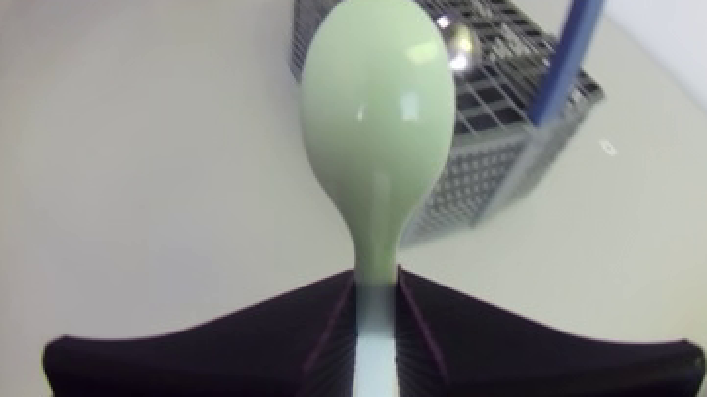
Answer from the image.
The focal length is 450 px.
Q1. Hey, which is nearer the camera, the pale green spoon near column 380, row 110 or the spot at column 306, row 233?
A1. pale green spoon near column 380, row 110

Q2. Hey, which is nearer the camera, the spot at column 621, row 130 or the spot at column 132, row 229?
A2. spot at column 132, row 229

Q3. Hey, which is nearer the camera, the spot at column 169, row 212 or the spot at column 255, row 128?
A3. spot at column 169, row 212

Q4. What depth would a depth sensor at the camera report for the spot at column 2, row 241, in centimetres? Roughly is fine.
A4. 27

Q5. Under 15 cm from the camera, the spot at column 518, row 259? True or false?
A5. false

